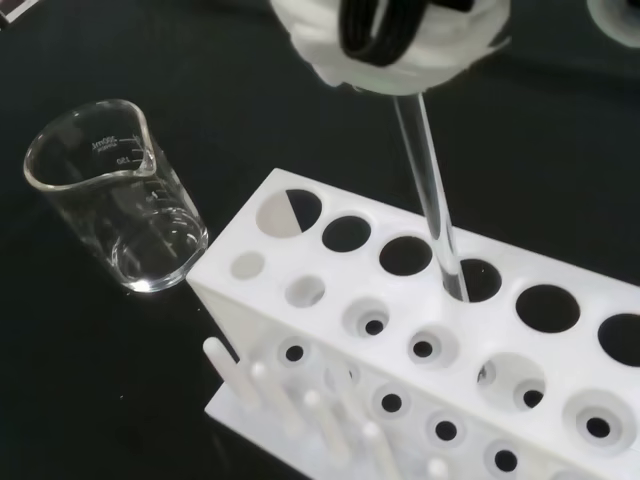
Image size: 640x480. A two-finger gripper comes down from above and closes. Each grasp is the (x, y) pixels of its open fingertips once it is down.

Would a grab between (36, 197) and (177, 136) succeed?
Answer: Yes

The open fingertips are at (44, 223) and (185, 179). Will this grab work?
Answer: Yes

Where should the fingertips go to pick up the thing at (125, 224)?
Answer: [[55, 242], [190, 161]]

